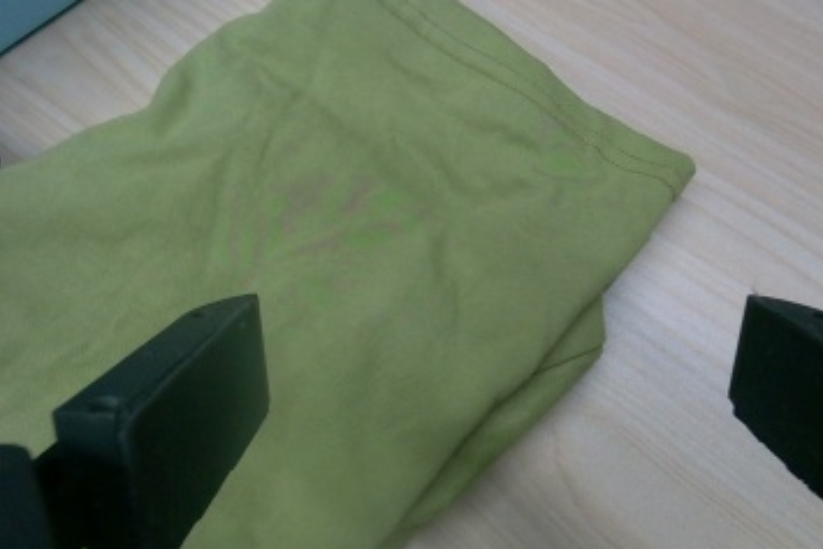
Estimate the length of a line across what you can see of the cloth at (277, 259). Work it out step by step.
Real span ≈ 19.0 cm
Edge pixels: (85, 130), (528, 428)
Apparent span = √((528 - 85)² + (428 - 130)²) = 534 px
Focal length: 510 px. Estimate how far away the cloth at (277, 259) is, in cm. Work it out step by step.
Distance = focal length · real span / apparent span = 510 · 19.0 / 534 = 18.1 cm
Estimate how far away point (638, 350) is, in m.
0.18
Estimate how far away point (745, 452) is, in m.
0.16
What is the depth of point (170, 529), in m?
0.06
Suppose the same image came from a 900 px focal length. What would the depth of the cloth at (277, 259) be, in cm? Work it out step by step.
Distance = focal length · real span / apparent span = 900 · 19.0 / 534 = 32.0 cm
